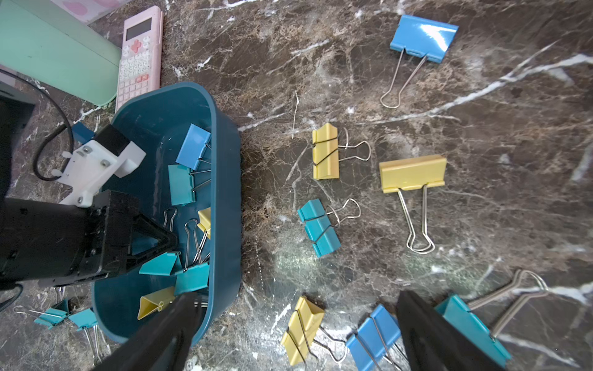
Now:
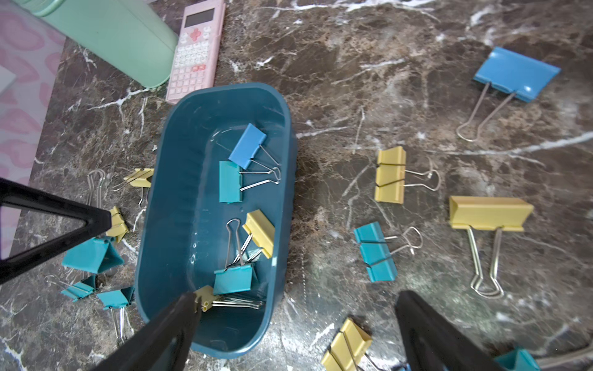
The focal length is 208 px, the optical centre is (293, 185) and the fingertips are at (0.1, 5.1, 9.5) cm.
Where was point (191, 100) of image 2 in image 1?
[128, 110]
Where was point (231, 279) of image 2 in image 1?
[190, 278]
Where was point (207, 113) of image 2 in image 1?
[149, 120]
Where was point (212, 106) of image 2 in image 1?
[151, 112]
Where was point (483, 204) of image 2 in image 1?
[404, 165]
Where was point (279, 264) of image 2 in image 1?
[222, 256]
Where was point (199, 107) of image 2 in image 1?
[139, 115]
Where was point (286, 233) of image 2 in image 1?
[235, 225]
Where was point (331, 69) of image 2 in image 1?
[265, 60]
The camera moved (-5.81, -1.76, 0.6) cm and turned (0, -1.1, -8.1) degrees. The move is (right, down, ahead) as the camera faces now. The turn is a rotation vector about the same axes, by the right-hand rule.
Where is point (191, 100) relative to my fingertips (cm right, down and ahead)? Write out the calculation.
In image 1: (128, 110)
Lens distortion: small
Without the rotation = (128, 110) rotated by (0, 1.1, 8.1) degrees = (146, 89)
Disparity in x = 146 − 191 = -45 px
Pixels from centre = 146 − 293 = -147 px
Depth = (focal length × move right − pixels from centre × move ahead) ÷ disparity = (208 × (-5.81) − (-147) × 0.6) ÷ (-45) = (-1208.48 − (-88.2)) ÷ (-45) = -1120.28 ÷ (-45) = 24.9 cm
Right of the camera ≈ -12.3 cm
Down from the camera ≈ -9.5 cm
Offset = (right, down, depth) − fingertips = (-12.3, -9.5, 24.9) − (0.1, 5.1, 9.5) = (-12.4, -14.6, 15.4) cm
If I closed now, would that point be between the fingertips? no
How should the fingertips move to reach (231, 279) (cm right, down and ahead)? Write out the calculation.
In image 1: (190, 278)
Lens distortion: small
Without the rotation = (190, 278) rotated by (0, 1.1, 8.1) degrees = (183, 262)
Disparity in x = 183 − 231 = -48 px
Pixels from centre = 183 − 293 = -110 px
Depth = (focal length × move right − pixels from centre × move ahead) ÷ disparity = (208 × (-5.81) − (-110) × 0.6) ÷ (-48) = (-1208.48 − (-66)) ÷ (-48) = -1142.48 ÷ (-48) = 23.8 cm
Right of the camera ≈ -7.1 cm
Down from the camera ≈ 10.0 cm
Offset = (right, down, depth) − fingertips = (-7.1, 10.0, 23.8) − (0.1, 5.1, 9.5) = (-7.2, 4.9, 14.3) cm
If I closed now, would that point be between the fingertips? no
